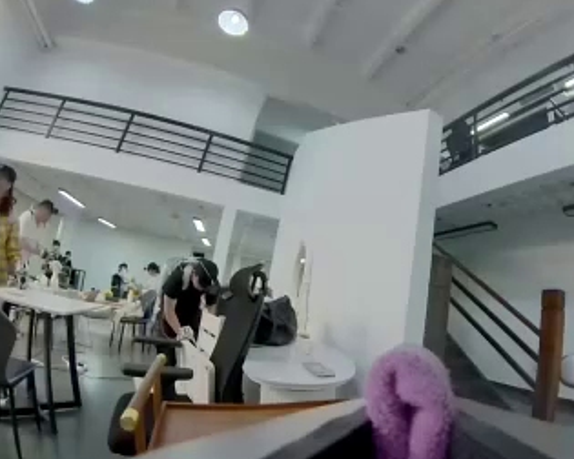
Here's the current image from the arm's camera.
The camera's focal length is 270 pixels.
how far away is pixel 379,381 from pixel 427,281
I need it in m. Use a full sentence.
From pixel 427,281 to pixel 379,381 it is 1.088 metres.
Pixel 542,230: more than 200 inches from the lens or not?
no
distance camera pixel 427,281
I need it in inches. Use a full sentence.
Pixel 427,281 has a depth from the camera of 39.9 inches.
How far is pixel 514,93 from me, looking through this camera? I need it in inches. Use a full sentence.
Pixel 514,93 is at a depth of 86.4 inches.
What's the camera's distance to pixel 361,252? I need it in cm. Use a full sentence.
Pixel 361,252 is at a depth of 150.8 centimetres.
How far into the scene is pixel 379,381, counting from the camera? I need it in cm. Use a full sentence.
Pixel 379,381 sits 8.0 centimetres from the camera.
